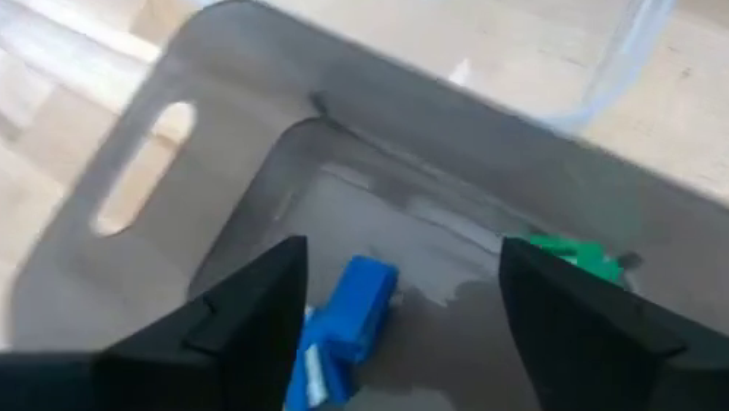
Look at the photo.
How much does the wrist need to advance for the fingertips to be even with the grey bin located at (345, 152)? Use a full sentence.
The forward offset of the grey bin located at (345, 152) from the gripper's fingertips along the gripper's axis is 11.9 centimeters.
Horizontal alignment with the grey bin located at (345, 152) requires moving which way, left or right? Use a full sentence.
To bring the tool in line with the grey bin located at (345, 152), nudge it left.
